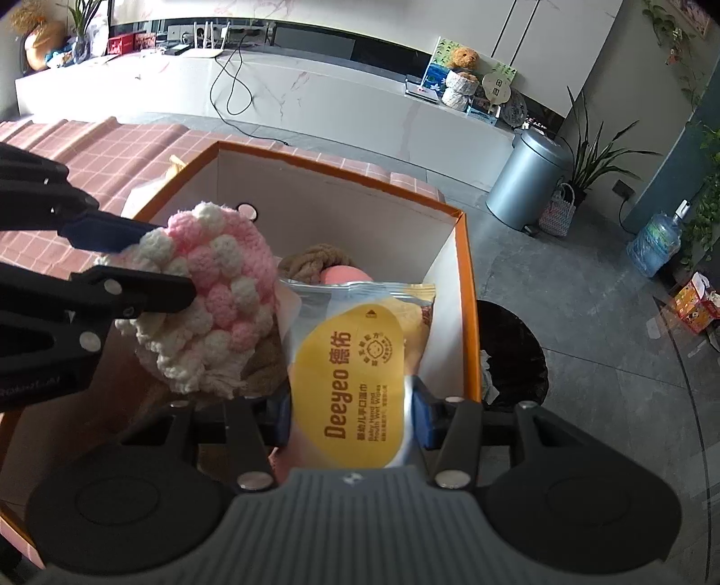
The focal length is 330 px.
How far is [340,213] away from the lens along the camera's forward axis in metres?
0.278

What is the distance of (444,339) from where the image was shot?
0.740 ft

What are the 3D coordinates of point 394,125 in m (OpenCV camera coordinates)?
(0.169, -0.777, 1.323)

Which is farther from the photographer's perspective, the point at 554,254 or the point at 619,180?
the point at 619,180

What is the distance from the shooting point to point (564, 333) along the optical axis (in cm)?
102.7

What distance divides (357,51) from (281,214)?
1.508 meters

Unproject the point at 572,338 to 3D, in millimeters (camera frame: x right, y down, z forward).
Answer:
(775, 124, 1025)

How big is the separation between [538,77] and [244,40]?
1.453m

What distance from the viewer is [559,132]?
4.503ft

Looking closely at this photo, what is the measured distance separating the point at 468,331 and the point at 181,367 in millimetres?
159

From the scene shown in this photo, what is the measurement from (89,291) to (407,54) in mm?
1702

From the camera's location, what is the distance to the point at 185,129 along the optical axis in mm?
467

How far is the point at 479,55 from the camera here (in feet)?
3.843

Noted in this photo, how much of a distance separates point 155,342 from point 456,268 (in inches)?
7.89

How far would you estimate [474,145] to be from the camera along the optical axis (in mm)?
1330

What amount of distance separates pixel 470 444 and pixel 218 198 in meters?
0.295

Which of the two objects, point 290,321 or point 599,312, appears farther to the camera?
point 599,312

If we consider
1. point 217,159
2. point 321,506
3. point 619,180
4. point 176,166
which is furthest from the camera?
point 619,180

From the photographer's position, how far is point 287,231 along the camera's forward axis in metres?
0.304

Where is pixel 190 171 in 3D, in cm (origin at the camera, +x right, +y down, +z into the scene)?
(-12.4, -9.9, 21.7)

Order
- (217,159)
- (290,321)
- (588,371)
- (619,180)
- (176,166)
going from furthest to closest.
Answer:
1. (619,180)
2. (588,371)
3. (176,166)
4. (217,159)
5. (290,321)

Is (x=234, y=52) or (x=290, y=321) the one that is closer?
(x=290, y=321)

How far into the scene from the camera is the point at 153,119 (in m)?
1.277
